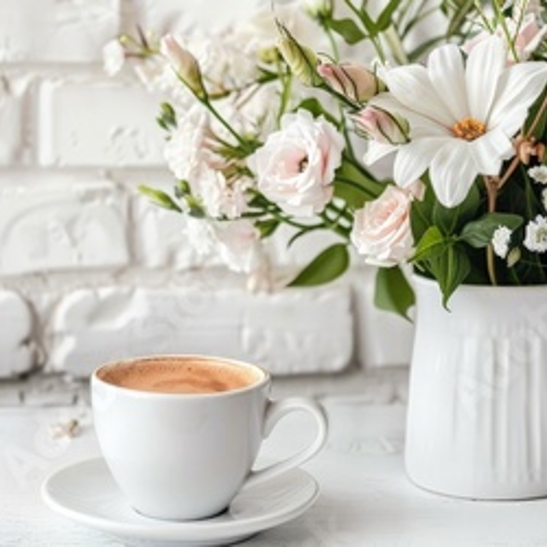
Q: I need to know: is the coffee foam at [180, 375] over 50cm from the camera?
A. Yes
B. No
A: A
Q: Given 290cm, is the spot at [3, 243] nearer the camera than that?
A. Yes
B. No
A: A
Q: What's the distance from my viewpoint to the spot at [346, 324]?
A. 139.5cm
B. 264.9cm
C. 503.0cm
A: A
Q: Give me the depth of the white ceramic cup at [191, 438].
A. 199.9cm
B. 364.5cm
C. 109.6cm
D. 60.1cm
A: C
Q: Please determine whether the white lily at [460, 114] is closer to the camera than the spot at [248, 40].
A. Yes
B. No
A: A
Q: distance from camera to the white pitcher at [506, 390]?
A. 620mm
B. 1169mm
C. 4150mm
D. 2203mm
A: B
